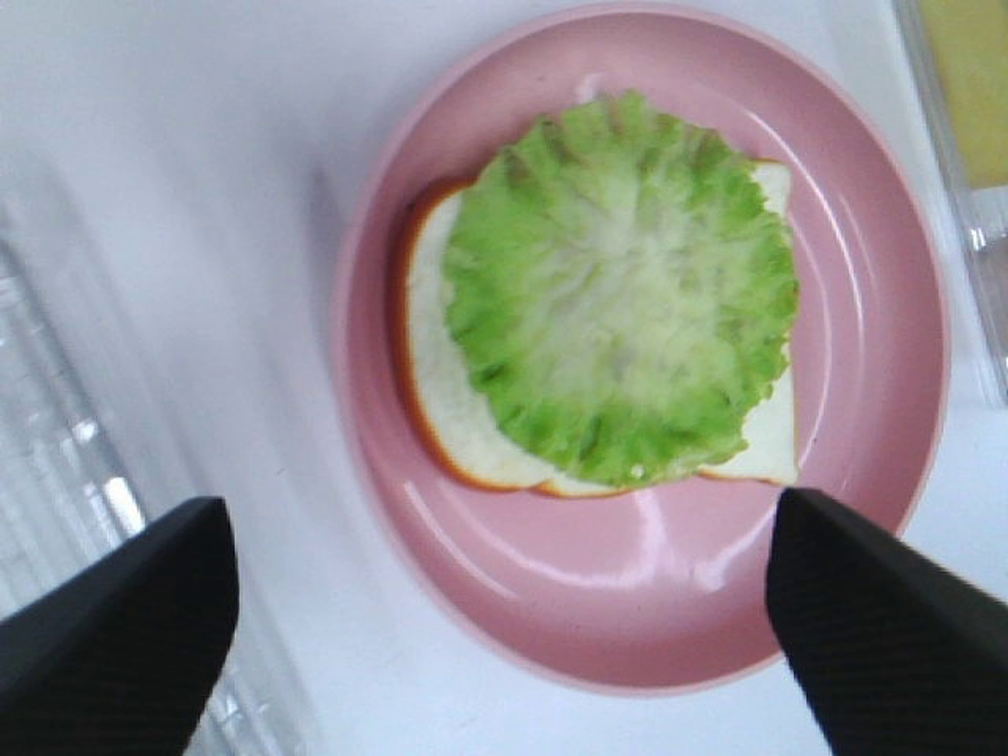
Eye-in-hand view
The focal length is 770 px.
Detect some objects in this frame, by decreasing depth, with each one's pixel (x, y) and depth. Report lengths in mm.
clear plastic container: [956, 51]; 283 mm
pink plate: [660, 588]; 264 mm
green lettuce leaf: [621, 281]; 232 mm
white bread slice: [455, 418]; 222 mm
clear plastic container: [90, 455]; 212 mm

